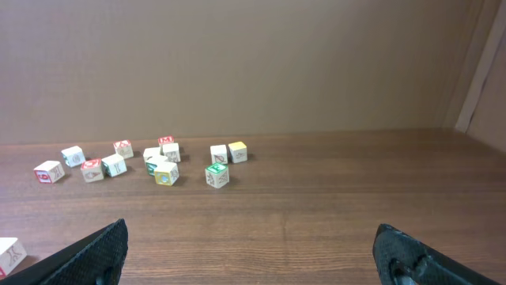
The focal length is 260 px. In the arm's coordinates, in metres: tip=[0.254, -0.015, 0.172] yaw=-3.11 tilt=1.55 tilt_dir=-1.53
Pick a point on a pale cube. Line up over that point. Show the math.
Pale cube: at (166, 170)
Where the gripper would land: below the picture
Error right in the picture: about -0.151 m
Error up in the picture: about 0.306 m
Picture right, in the arm's axes = (cos(yaw), sin(yaw)) = (cos(-3.11), sin(-3.11)) = (-1.000, -0.032)
Picture up, in the arm's axes = (-sin(yaw), cos(yaw)) = (0.032, -1.000)
Move = error right * picture right + error up * picture up = -0.151 * (-1.000, -0.032) + 0.306 * (0.032, -1.000) = (0.161, -0.301) m
New position = tip + move = (0.254, -0.015) + (0.161, -0.301) = (0.415, -0.316) m
Distance to move = sqrt(0.161^2 + (-0.301)^2) = 0.341 m
Lined up already (within 0.02 m)? 0.341 >= 0.02, so no
